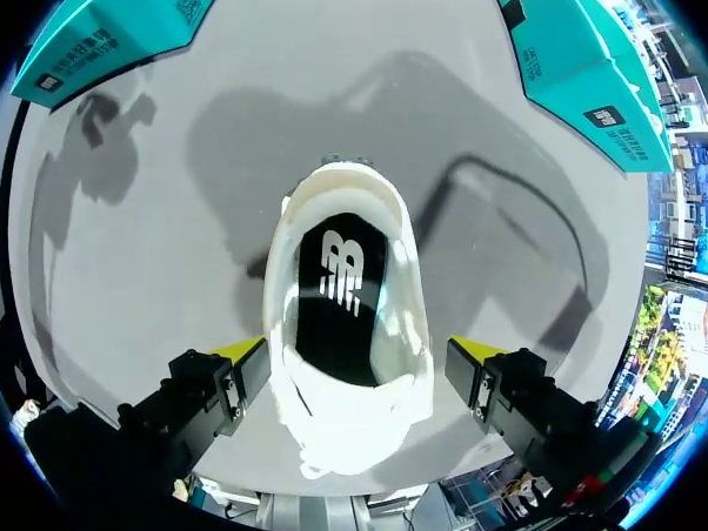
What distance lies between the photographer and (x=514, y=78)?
0.637 feet

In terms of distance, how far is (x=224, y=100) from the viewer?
0.168 metres

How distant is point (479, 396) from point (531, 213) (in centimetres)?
24.4

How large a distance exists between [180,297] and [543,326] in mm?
432

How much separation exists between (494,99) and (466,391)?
282 mm

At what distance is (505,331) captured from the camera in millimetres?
250

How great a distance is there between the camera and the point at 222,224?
7.52 inches

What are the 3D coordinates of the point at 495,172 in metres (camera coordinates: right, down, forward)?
(0.145, -0.094, 0.213)

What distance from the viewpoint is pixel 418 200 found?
0.684 feet

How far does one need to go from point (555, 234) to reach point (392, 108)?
0.249 metres

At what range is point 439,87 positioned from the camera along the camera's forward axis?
19.0 centimetres

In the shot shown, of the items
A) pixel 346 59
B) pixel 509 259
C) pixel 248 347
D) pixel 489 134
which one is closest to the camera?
pixel 248 347

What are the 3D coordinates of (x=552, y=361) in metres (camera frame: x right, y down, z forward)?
(0.312, 0.158, 0.282)

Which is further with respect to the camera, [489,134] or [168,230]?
[489,134]

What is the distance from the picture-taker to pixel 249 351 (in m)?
0.091

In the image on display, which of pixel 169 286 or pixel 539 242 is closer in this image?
pixel 169 286

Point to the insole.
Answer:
(335, 291)

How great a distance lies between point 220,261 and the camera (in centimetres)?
19.6
